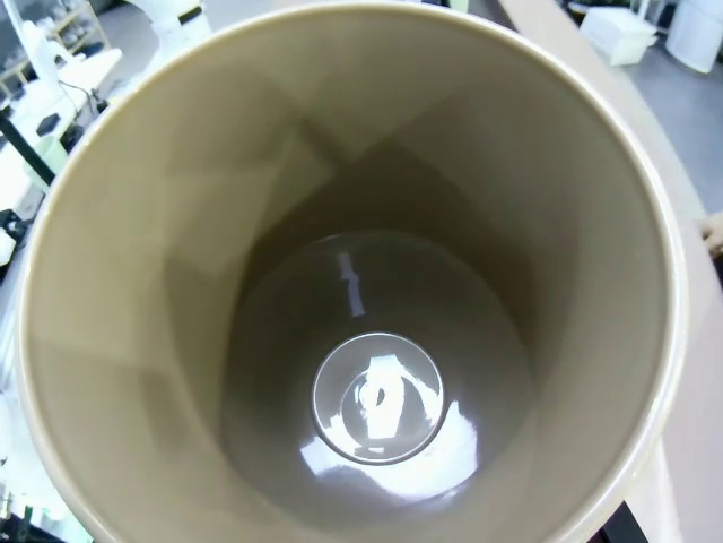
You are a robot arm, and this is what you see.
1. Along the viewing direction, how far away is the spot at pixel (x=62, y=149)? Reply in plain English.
I'd estimate 54.8 cm.
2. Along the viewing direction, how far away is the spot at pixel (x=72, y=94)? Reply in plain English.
I'd estimate 79.0 cm.
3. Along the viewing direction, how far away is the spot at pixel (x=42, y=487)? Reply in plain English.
I'd estimate 32.8 cm.
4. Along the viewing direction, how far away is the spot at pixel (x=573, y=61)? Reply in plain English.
I'd estimate 50.5 cm.
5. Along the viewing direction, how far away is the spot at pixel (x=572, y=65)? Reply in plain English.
I'd estimate 50.0 cm.
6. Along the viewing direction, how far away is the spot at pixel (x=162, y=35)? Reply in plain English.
I'd estimate 65.6 cm.
